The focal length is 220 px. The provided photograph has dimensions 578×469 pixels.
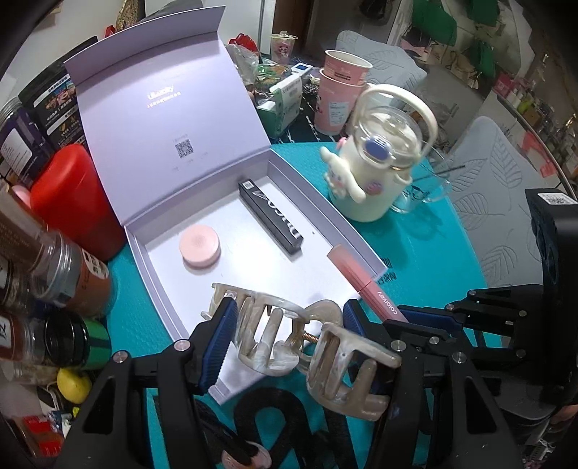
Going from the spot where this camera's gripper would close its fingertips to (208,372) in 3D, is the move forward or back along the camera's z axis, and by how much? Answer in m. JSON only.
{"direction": "back", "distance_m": 0.062}

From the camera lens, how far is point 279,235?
273 millimetres

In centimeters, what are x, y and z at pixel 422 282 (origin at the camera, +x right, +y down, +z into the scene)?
(20.5, 5.8, 29.0)

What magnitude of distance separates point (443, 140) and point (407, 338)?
196.6 centimetres

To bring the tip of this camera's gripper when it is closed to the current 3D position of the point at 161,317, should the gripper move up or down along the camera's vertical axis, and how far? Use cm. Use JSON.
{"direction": "down", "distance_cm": 3.4}

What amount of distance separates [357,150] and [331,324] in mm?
193

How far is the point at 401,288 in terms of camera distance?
281mm

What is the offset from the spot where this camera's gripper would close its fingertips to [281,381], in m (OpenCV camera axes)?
(-0.007, 0.119, 0.084)

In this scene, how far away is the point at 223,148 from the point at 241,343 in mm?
235

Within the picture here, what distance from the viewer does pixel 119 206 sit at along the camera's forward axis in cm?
20.2

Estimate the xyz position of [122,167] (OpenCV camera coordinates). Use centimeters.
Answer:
(-19.4, -9.0, 19.5)

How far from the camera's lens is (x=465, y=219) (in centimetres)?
41.4

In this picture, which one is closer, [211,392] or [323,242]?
[211,392]

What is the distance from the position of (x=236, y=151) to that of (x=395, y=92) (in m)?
0.202

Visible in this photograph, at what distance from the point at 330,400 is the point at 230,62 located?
36.9 centimetres

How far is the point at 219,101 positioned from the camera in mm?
237

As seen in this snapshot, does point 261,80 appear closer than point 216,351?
No

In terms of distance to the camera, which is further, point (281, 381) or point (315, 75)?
point (315, 75)

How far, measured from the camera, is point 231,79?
237mm

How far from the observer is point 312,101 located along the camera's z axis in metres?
0.490

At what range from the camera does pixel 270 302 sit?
0.377 feet

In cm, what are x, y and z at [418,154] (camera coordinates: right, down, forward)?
(14.4, -10.0, 20.1)

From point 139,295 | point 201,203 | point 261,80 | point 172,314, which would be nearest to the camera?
point 172,314

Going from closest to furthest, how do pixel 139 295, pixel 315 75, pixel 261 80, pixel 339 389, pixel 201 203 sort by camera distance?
pixel 339 389 → pixel 139 295 → pixel 201 203 → pixel 261 80 → pixel 315 75

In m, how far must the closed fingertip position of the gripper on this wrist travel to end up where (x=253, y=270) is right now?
0.142

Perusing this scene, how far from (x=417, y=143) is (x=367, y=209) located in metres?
0.112

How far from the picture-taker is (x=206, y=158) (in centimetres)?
24.7
